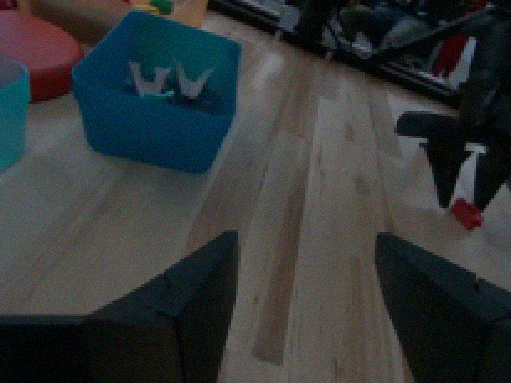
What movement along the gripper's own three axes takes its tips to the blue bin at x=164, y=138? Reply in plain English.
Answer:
4.1 in to the left, 0.1 in up and 7.3 in forward, gripper frame.
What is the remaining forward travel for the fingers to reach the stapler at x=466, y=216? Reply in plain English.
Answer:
Still 10.9 in.
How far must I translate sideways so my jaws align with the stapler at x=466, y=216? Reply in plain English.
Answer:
8.4 in to the right.
